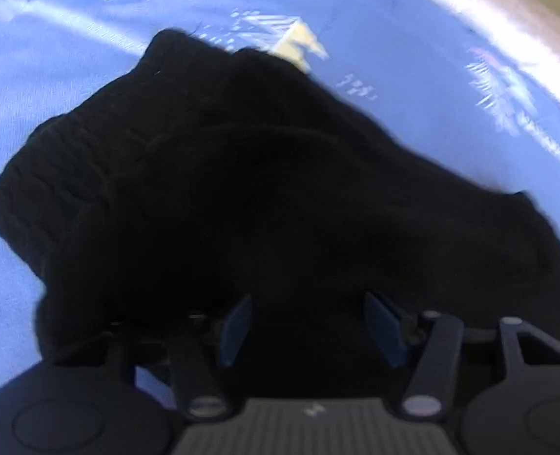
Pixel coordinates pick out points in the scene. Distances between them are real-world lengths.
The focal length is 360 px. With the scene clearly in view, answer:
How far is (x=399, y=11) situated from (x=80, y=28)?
0.476 meters

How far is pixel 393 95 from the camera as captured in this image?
0.334m

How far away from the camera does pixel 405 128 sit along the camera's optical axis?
31.3 cm

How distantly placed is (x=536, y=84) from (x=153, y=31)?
82.4 centimetres

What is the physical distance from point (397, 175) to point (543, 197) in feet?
0.950

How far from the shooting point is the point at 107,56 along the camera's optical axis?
22.3 centimetres

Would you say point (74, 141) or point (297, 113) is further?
point (297, 113)

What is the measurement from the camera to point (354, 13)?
0.410 m

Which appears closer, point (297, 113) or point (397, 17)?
point (297, 113)

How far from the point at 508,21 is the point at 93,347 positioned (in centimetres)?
90.3

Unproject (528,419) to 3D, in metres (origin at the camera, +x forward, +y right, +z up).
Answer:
(0.047, 0.043, -0.036)

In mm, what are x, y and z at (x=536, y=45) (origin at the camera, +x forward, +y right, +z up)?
(602, 585, 421)

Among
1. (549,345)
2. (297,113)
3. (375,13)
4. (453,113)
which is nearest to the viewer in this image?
(549,345)

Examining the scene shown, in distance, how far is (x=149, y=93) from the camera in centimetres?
17.4

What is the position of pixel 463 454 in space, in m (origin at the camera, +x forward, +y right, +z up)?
(0.045, 0.029, -0.038)

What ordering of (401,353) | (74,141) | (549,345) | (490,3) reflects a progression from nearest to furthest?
1. (549,345)
2. (401,353)
3. (74,141)
4. (490,3)

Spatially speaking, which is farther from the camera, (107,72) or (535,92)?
(535,92)

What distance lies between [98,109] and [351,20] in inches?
13.99

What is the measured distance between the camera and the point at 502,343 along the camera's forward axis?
75 mm

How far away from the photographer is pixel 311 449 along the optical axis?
0.050 metres

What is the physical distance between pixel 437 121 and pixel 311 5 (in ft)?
0.680

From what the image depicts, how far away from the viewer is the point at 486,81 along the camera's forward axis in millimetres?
484

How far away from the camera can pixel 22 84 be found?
18.4cm
